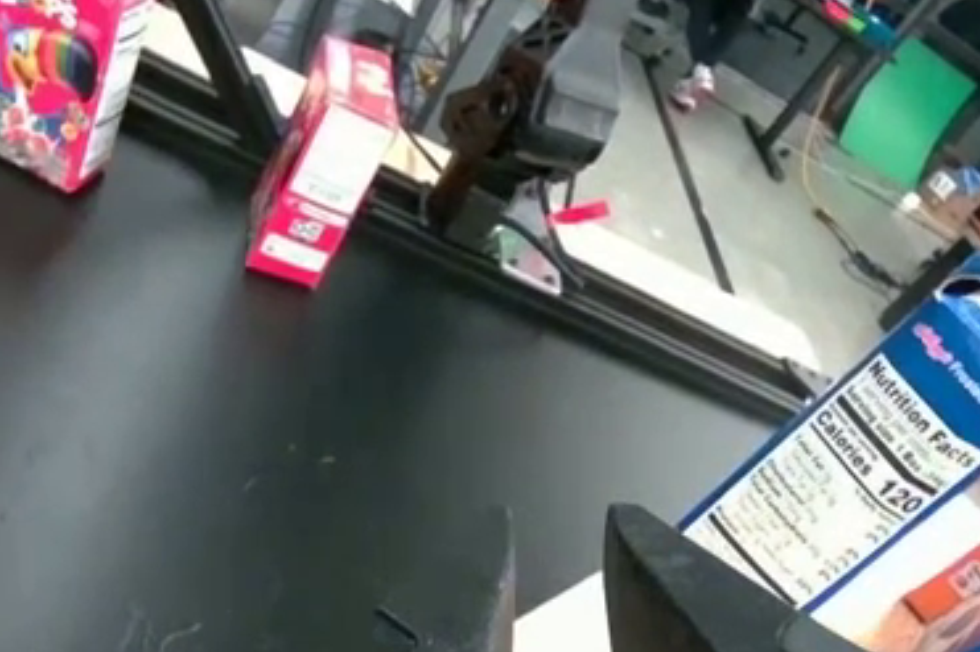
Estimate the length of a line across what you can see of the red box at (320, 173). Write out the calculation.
Actual size ~ 14.0 cm
Edges: (275, 276), (374, 51)
Size in pixels = sqrt((374 - 275)**2 + (276 - 51)**2) = 246 px
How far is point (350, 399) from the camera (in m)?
0.471
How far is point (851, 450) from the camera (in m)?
0.210
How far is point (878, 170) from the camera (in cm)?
494.2
